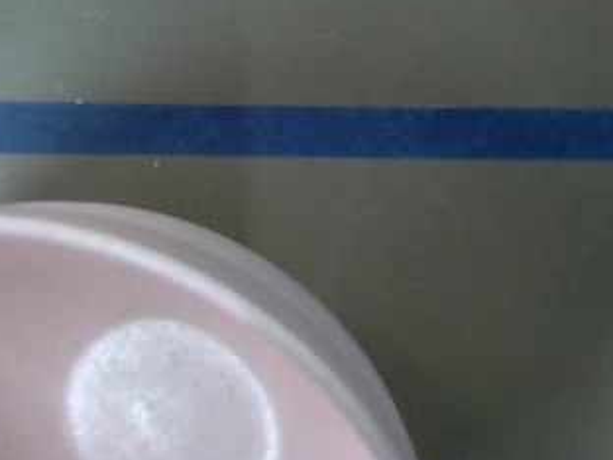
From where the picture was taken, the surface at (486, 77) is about 6 in away.
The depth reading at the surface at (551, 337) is 7 in.
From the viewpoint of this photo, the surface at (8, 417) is 8 in away.
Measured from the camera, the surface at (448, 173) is 7 in away.
